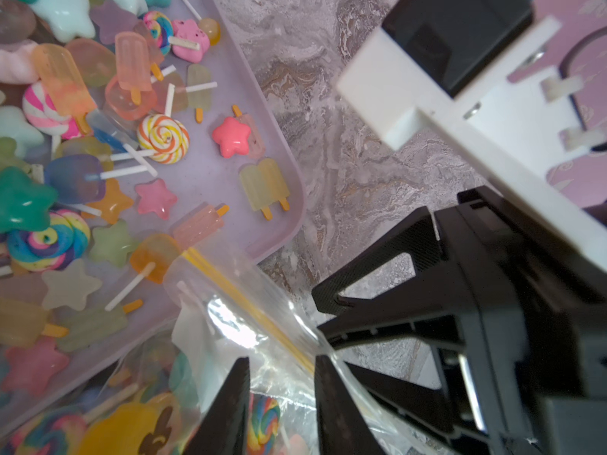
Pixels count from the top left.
Please determine whether point [370, 202] is closer to the camera than point [30, 111]. Write 1 for yes and 0 for no.
0
Camera-to-point [406, 289] range (centimetres)?
Around 9.4 cm
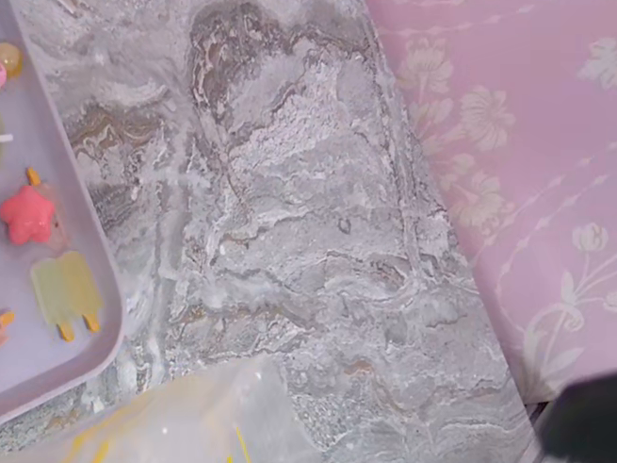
Please determine whether point [4, 187] is closer to the camera than point [610, 169]. Write 1 for yes and 0 for no.
1
Camera-to-point [123, 337] range (centimetres)?
Around 28.9 cm
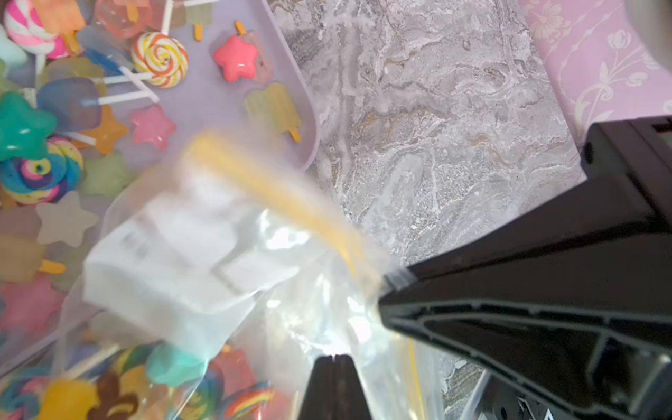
Please determine whether point [35, 95] is closer to the camera than point [533, 29]. Write 1 for yes and 0 for no.
1
Camera-to-point [355, 24] range (centimetres)?
Around 26.1 cm
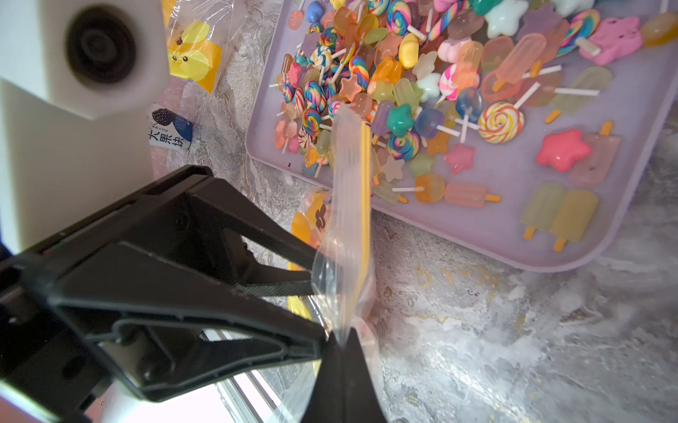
Please determine whether point [407, 337] is closer to the camera than point [328, 342]. Write 1 for yes and 0 for no.
0
Camera-to-point [510, 240] range (centimetres)?
Around 15.9 cm
